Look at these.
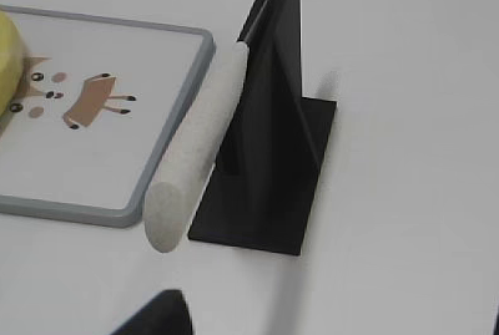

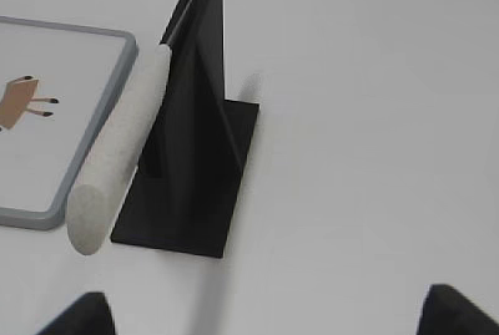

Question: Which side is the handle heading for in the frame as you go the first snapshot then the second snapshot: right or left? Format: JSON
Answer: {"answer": "left"}

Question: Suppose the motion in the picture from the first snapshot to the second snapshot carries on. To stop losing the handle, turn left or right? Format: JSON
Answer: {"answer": "left"}

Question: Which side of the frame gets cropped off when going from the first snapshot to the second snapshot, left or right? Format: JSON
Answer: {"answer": "left"}

